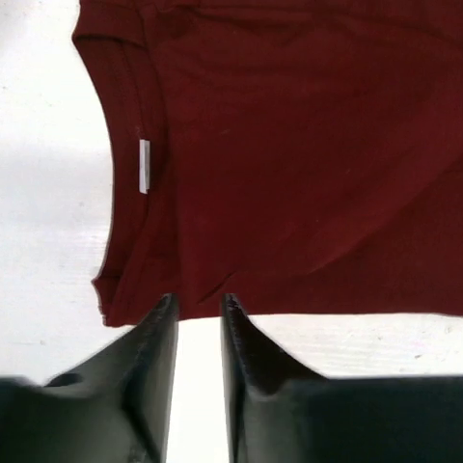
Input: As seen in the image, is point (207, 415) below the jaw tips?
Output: Yes.
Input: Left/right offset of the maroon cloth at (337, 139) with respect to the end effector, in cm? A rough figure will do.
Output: Right by 8 cm.
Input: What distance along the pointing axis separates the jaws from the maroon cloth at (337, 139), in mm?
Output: Approx. 118 mm.
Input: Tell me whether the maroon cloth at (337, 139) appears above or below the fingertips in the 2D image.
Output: Above.
